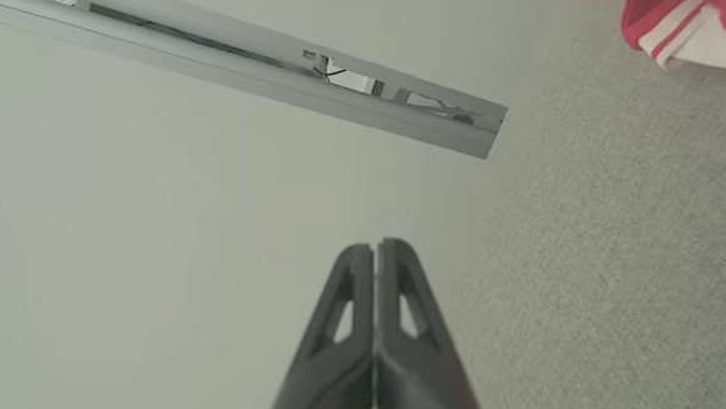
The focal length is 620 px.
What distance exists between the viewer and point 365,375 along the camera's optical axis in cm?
8.0

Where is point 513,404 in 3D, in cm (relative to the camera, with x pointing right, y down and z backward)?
(7.1, 9.5, -29.9)

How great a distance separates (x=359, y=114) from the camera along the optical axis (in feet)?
2.265

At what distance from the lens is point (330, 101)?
0.678 m

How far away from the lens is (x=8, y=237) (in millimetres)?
717

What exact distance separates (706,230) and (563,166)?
0.111m

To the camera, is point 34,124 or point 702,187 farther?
point 34,124

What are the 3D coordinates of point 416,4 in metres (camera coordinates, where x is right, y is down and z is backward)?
(0.057, -0.215, -0.644)

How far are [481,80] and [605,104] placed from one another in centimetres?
41.7

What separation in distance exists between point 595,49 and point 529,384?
6.70 inches

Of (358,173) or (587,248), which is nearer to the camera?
(587,248)

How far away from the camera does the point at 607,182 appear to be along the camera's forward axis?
0.267m

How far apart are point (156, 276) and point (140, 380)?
6.39 inches

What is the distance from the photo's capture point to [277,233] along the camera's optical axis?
0.745 metres

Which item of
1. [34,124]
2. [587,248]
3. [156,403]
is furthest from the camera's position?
[156,403]

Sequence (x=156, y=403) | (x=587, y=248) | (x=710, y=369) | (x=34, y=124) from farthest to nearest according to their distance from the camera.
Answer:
(x=156, y=403)
(x=34, y=124)
(x=587, y=248)
(x=710, y=369)

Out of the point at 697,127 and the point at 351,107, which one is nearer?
the point at 697,127

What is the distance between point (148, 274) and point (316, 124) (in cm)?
28.0

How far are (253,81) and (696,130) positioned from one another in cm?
51.1

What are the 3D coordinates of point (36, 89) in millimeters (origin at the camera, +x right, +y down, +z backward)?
(-346, -122, -641)

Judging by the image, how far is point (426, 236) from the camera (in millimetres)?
758

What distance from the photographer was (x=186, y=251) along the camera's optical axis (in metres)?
0.745

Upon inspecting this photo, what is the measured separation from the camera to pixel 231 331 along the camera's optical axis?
80.3 centimetres
